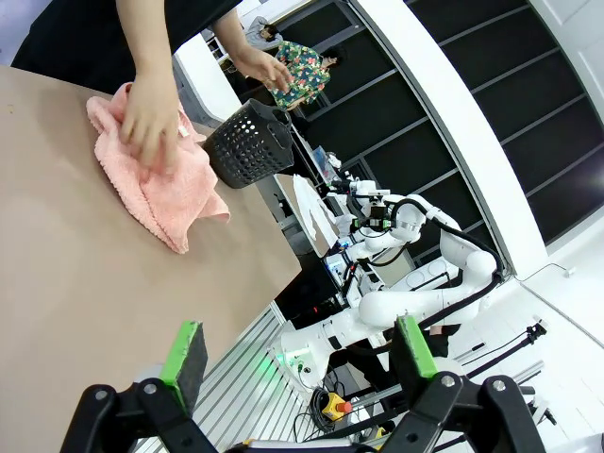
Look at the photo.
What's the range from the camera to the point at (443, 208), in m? 4.68 m
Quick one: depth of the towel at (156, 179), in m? 0.59 m
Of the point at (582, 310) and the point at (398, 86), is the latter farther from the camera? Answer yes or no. yes
